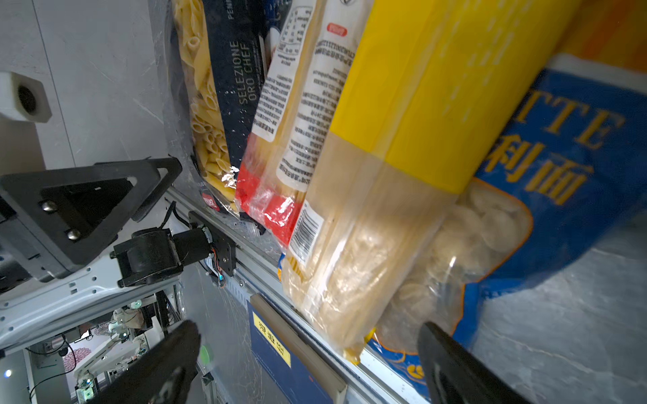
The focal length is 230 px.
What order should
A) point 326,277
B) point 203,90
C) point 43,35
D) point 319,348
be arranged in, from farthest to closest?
1. point 43,35
2. point 319,348
3. point 203,90
4. point 326,277

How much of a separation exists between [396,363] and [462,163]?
5.09 inches

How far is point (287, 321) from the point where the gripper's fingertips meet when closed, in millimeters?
273

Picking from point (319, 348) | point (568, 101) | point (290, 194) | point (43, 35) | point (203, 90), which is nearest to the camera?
point (568, 101)

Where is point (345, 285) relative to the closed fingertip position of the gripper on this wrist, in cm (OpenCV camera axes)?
(2.3, -0.3, 4.3)

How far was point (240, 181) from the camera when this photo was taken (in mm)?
207

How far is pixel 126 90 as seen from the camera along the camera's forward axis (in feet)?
1.85

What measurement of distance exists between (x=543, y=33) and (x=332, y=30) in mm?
102

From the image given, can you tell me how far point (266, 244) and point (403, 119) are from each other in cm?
28.0

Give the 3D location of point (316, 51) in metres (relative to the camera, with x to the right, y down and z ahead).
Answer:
(0.005, -0.093, 0.149)

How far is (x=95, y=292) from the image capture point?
0.34 meters

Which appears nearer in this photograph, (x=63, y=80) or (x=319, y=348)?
(x=319, y=348)

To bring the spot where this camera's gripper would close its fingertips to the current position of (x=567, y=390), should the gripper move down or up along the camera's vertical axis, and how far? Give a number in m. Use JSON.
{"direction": "down", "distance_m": 0.056}

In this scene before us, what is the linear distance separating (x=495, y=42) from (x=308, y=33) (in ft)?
0.39

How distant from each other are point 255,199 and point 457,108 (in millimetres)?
146

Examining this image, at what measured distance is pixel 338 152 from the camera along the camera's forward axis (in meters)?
0.13

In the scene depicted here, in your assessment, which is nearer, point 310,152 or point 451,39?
point 451,39

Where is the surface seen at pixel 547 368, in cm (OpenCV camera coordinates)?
(14.9, 9.7, 14.2)

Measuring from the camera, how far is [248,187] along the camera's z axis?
0.634ft

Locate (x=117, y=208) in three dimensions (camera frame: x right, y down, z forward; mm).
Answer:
(-139, 4, 164)

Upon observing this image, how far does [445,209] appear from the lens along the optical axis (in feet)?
0.35

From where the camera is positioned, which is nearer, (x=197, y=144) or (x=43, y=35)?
(x=197, y=144)

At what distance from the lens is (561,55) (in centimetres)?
8.1

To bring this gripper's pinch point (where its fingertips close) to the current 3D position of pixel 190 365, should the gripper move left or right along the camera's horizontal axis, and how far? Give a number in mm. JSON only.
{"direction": "left", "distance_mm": 44}

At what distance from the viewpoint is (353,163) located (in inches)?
4.97

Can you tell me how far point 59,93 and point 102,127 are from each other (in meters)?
0.09

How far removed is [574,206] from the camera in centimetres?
8.6
